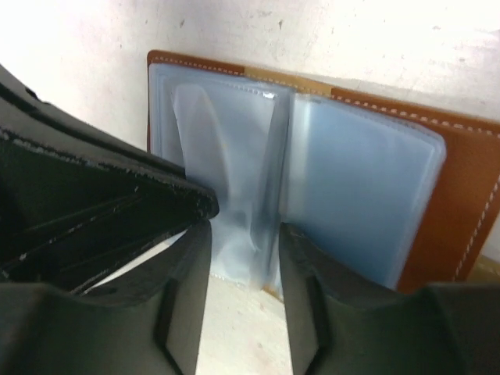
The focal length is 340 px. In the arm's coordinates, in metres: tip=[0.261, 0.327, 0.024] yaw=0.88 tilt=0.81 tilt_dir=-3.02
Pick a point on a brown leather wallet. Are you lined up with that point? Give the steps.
Brown leather wallet: pixel (487, 144)
Spot straight below the gripper: (250, 224)
Gap right in the picture ≈ 0.079 m
Gap up in the picture ≈ 0.047 m
Picture right, in the arm's axes = (cos(yaw), sin(yaw)) = (cos(0.88), sin(0.88)) = (0.637, 0.771)
Picture up, in the arm's axes = (-sin(yaw), cos(yaw)) = (-0.771, 0.637)
Move = gap right × picture right + gap up × picture up = 0.079 × (0.637, 0.771) + 0.047 × (-0.771, 0.637) = (0.014, 0.091) m
Goal = tip + move = (0.261, 0.327) + (0.014, 0.091) = (0.275, 0.418) m
Length of the move = √(0.014² + 0.091²) = 0.092 m
Lined up (within 0.02 m)? 0.092 ≥ 0.02, so no
